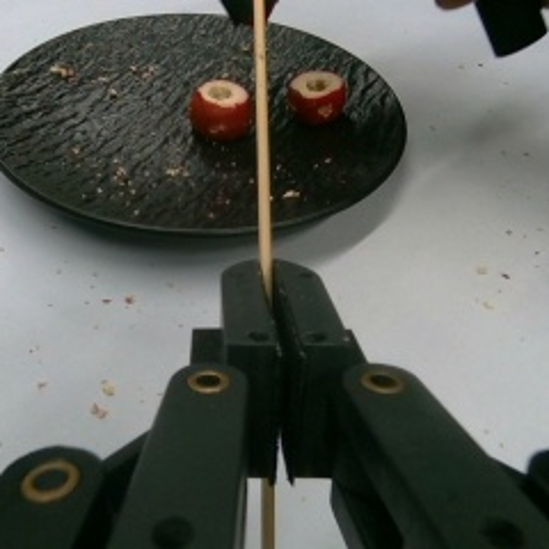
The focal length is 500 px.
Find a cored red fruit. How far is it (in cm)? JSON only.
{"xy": [316, 94], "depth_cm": 24.6}
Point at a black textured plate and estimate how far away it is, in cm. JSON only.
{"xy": [92, 142], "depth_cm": 24.1}
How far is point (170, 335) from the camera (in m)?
0.181
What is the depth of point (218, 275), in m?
0.201
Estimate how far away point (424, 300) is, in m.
0.197
